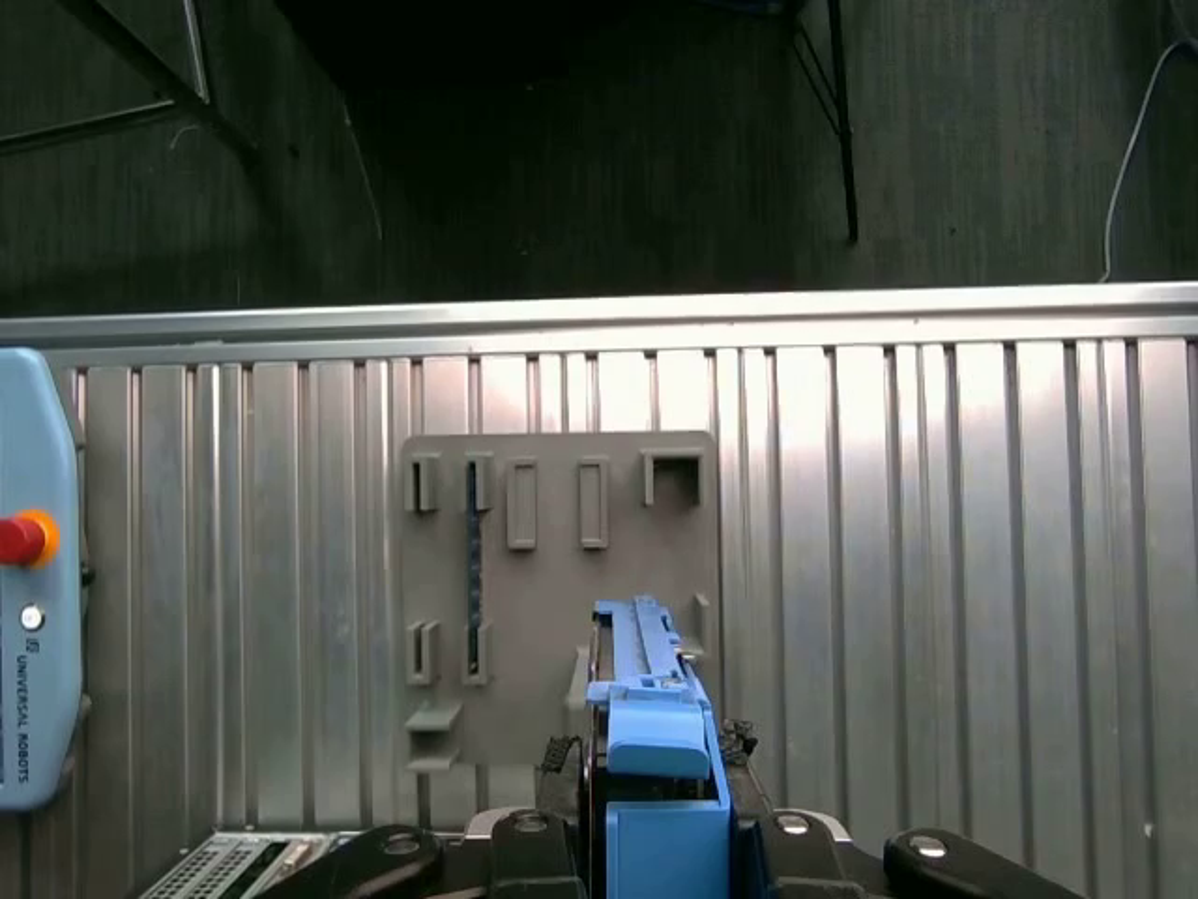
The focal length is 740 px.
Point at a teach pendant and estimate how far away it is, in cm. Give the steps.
Location: (30, 600)
Endpoints: (42, 354), (42, 806)
Span in pixels = 806 - 354 = 452 px
Real span: about 28.5 cm
Depth = focal length * real span / span in pixels = 740 * 28.5 / 452 = 46.7 cm
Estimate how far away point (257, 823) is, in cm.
49.6
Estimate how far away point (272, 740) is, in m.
0.50
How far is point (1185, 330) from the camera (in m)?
0.48
